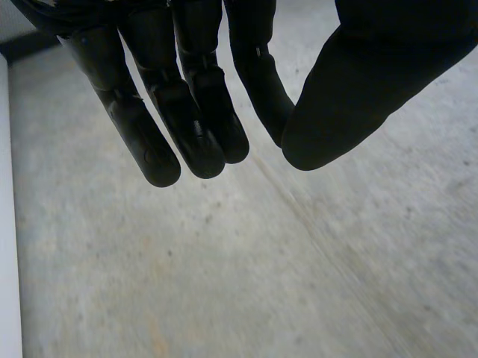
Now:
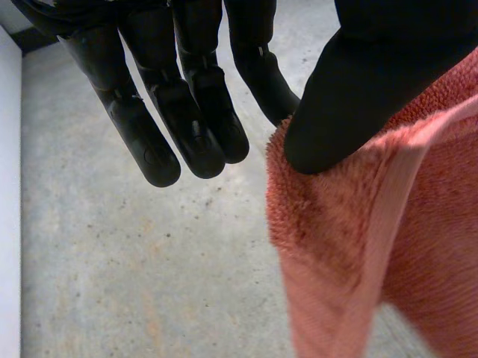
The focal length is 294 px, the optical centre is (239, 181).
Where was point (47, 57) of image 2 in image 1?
[34, 67]
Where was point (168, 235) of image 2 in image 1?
[169, 252]
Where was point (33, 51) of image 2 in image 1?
[20, 61]
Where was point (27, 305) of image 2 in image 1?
[27, 330]
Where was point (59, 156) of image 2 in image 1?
[53, 172]
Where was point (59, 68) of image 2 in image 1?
[48, 79]
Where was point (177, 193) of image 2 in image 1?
[176, 210]
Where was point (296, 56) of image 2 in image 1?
[288, 66]
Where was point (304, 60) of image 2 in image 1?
[296, 70]
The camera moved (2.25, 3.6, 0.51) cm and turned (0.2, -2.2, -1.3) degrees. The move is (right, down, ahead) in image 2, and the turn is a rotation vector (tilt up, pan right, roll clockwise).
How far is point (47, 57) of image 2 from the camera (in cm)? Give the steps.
Same point in image 1: (34, 67)
Lens distortion: small
Corrected for the turn = (34, 67) rotated by (-0.2, 2.2, 1.3) degrees = (53, 67)
Parallax in y = 67 - 57 = 10 px
Pixels from centre = 67 - 181 = -114 px
Depth = (focal length × move down - pixels from centre × move ahead) / parallax = (294 × 3.6 - (-114) × 0.51) / 10 = (1058.4 - (-58.14)) / 10 = 1116.54 / 10 = 111.7 cm
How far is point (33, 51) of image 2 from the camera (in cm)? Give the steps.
Same point in image 1: (20, 61)
Lens distortion: small
Corrected for the turn = (20, 61) rotated by (-0.2, 2.2, 1.3) degrees = (40, 61)
Parallax in y = 61 - 51 = 10 px
Pixels from centre = 61 - 181 = -120 px
Depth = (focal length × move down - pixels from centre × move ahead) / parallax = (294 × 3.6 - (-120) × 0.51) / 10 = (1058.4 - (-61.2)) / 10 = 1119.6 / 10 = 112.0 cm
